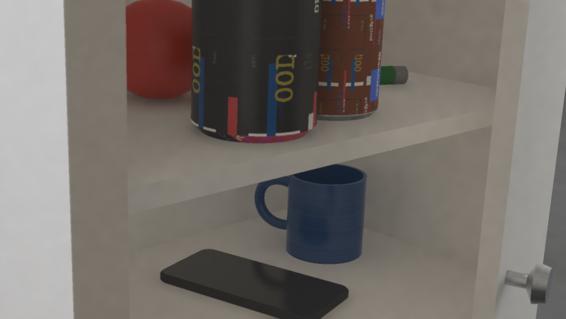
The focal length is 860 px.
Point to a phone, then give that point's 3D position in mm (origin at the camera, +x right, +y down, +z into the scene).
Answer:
[255,285], at (-23, 105, 711)

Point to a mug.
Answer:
[321,213]

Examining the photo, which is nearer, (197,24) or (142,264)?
(197,24)

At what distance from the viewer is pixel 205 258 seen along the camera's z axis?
763mm

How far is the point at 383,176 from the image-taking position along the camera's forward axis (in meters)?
0.85

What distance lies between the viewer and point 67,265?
0.46 m

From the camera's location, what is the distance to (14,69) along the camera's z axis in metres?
0.47

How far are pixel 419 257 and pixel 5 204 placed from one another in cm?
42.5

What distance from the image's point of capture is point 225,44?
1.679ft

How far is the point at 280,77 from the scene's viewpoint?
517 millimetres

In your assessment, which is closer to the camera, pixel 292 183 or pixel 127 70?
pixel 127 70

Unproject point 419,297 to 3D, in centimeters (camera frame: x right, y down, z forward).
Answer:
(11.5, 11.6, 72.1)

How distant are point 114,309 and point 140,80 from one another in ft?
1.34

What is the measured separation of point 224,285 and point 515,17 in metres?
0.33

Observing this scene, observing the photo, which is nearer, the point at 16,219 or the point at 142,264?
the point at 16,219

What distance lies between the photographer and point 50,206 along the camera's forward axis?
1.518 feet

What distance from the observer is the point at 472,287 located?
0.74 metres

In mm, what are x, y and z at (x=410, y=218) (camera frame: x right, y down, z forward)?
(124, 57, 833)

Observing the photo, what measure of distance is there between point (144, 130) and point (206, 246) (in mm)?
280
